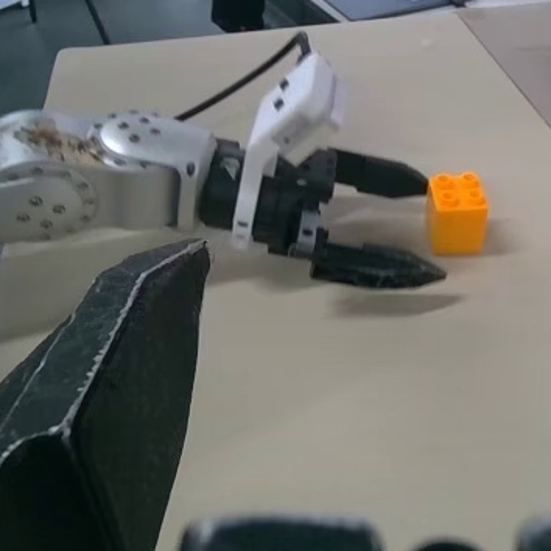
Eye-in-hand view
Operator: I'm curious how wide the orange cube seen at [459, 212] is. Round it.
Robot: The orange cube seen at [459, 212]: about 3 centimeters.
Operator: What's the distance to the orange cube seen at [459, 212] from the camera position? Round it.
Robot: Maybe 35 centimeters.
